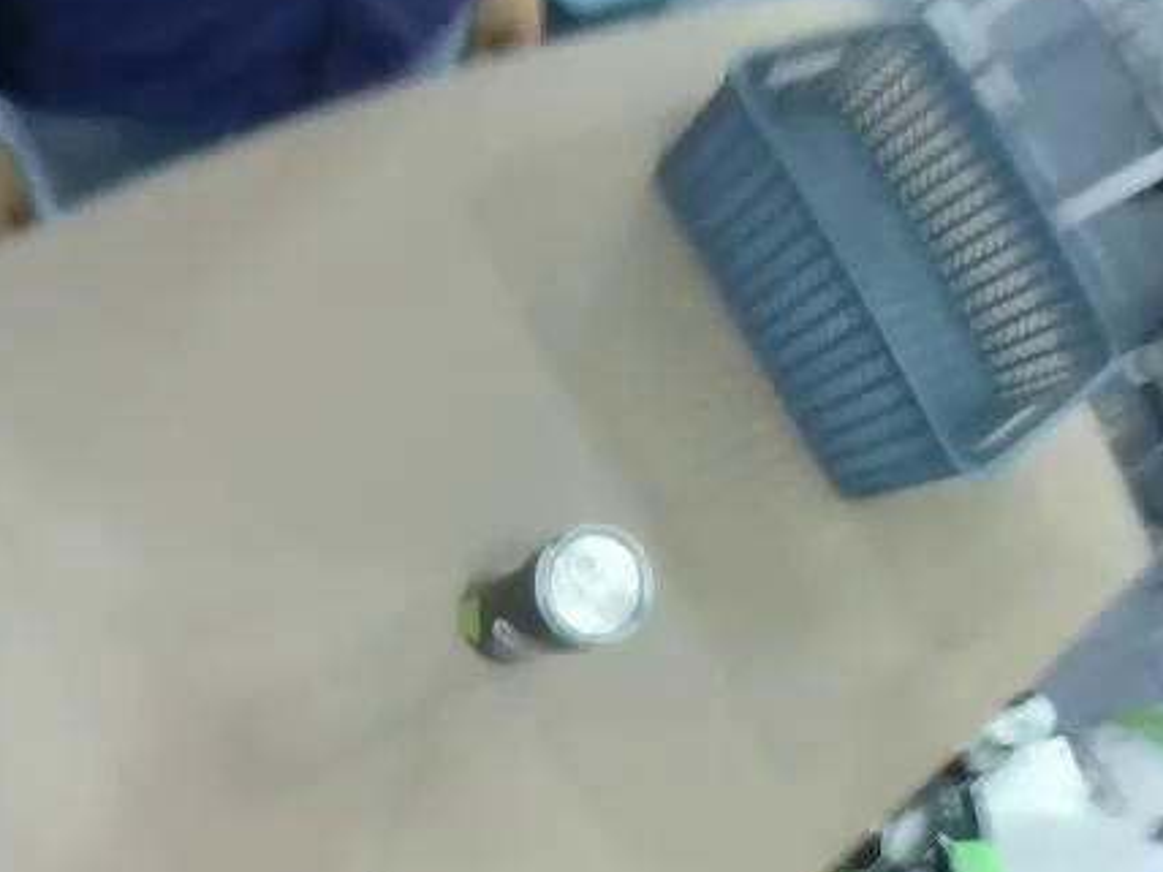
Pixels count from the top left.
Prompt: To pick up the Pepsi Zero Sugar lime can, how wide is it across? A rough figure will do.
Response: 48 mm.

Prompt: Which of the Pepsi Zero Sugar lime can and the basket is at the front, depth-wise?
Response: The Pepsi Zero Sugar lime can.

